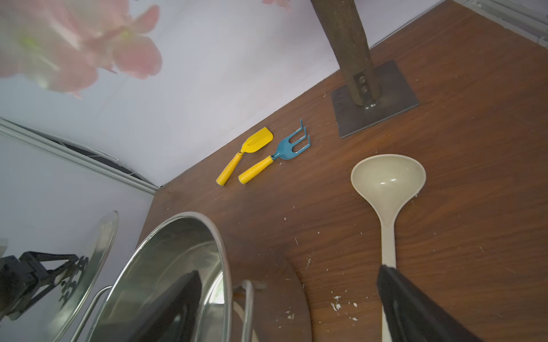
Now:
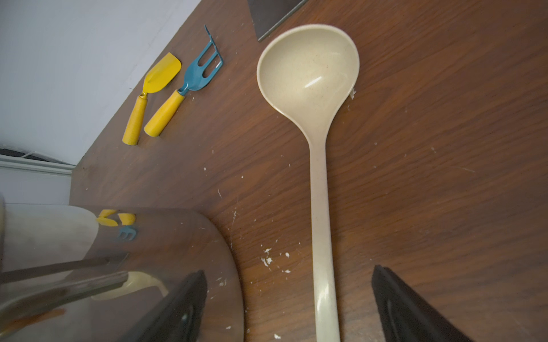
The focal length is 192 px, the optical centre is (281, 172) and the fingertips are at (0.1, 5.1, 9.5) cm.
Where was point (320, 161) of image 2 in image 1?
[390, 236]
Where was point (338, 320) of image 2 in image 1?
out of view
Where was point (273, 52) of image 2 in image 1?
[366, 162]
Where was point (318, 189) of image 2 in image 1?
[388, 257]
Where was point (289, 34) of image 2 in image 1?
[379, 156]
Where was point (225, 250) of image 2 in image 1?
[299, 288]
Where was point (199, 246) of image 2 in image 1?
[272, 278]
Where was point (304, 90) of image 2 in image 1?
[381, 185]
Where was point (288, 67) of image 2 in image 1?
[372, 168]
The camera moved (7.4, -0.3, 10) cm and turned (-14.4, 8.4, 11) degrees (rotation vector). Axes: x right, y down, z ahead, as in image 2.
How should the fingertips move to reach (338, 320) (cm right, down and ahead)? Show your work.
Match in image 1: out of view, so can't triangulate
Depth by eye ≈ 16.0 cm
Right of the camera ≈ 4.7 cm
Down from the camera ≈ 11.6 cm
From the fingertips = (right, down, depth) - fingertips = (4.7, 11.6, 16.0) - (0.1, 5.1, 9.5) = (4.6, 6.5, 6.5) cm
If I closed now, would that point be between the fingertips? no
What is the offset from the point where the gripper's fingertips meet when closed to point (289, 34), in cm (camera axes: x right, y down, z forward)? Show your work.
Match in image 1: (379, 156)
Lens distortion: small, but non-square pixels can throw off triangulation
Depth by eye ≈ 17.1 cm
Right of the camera ≈ 0.7 cm
Down from the camera ≈ -11.5 cm
From the fingertips = (right, down, depth) - fingertips = (0.7, -11.5, 17.1) - (0.1, 5.1, 9.5) = (0.6, -16.6, 7.6) cm
If I closed now, would that point be between the fingertips? no
